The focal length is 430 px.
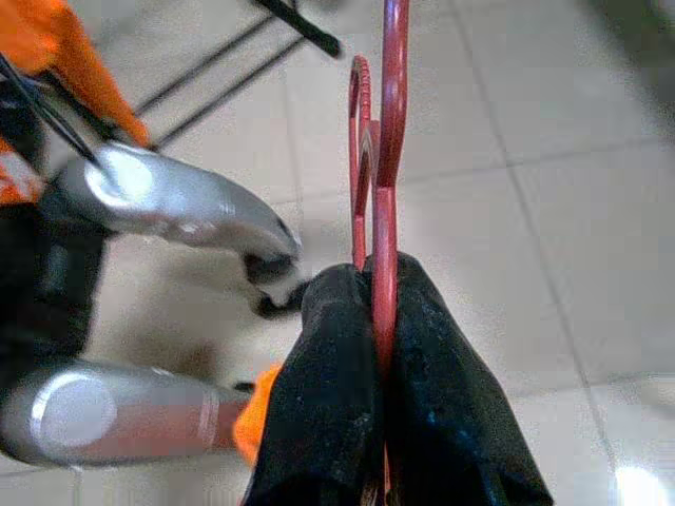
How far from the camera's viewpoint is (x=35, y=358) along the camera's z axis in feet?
1.251

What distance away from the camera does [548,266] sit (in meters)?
0.906

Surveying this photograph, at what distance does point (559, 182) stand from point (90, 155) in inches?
36.88

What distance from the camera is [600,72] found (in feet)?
3.452

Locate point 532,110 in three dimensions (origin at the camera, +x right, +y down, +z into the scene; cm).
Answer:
(48.8, -34.2, 103.4)

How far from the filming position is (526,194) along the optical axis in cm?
96.4

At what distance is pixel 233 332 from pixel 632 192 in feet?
3.118

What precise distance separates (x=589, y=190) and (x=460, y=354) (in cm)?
106.4

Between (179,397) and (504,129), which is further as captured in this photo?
(504,129)

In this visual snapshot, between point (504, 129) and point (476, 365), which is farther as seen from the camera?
point (504, 129)

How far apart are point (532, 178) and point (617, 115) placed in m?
0.272

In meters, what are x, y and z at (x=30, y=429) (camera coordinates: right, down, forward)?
(-0.250, 0.149, 0.354)

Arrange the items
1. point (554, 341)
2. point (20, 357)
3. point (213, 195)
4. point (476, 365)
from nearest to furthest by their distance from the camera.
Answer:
point (476, 365), point (20, 357), point (213, 195), point (554, 341)

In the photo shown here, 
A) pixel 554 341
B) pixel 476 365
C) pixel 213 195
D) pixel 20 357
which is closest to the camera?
pixel 476 365

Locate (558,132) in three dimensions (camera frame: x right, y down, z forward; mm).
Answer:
(538, -280, 1006)

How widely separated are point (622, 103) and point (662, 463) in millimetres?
784

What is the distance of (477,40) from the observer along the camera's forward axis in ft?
3.698

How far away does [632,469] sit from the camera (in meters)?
0.761

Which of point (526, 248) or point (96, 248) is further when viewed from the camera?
point (526, 248)

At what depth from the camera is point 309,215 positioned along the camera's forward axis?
3.271ft

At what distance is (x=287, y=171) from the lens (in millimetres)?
1051

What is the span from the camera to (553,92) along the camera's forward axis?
1.046m

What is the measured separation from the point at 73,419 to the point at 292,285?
1.483 ft
